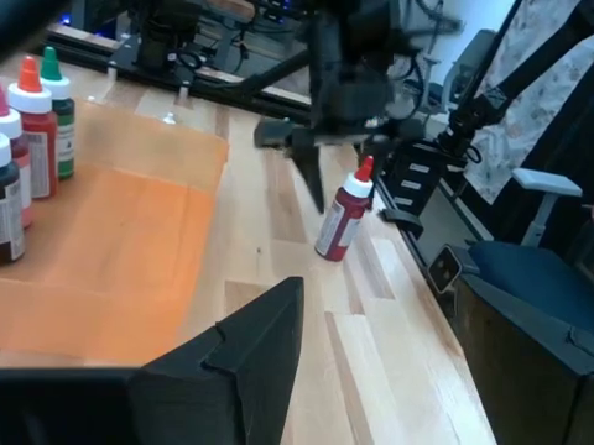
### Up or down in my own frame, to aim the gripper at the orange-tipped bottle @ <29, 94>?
Up

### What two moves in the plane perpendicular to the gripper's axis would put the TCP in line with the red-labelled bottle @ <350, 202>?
0.007 meters left / 0.060 meters down

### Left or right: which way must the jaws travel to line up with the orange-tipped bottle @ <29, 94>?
Left

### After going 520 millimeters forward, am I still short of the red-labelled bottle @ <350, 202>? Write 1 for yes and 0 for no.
0

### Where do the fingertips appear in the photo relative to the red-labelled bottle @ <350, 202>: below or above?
Below

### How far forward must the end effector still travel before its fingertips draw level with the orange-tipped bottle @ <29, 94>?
0.230 meters

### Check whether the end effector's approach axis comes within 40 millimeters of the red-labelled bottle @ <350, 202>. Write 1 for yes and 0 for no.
0

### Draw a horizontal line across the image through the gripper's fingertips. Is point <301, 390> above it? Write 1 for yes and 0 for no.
0

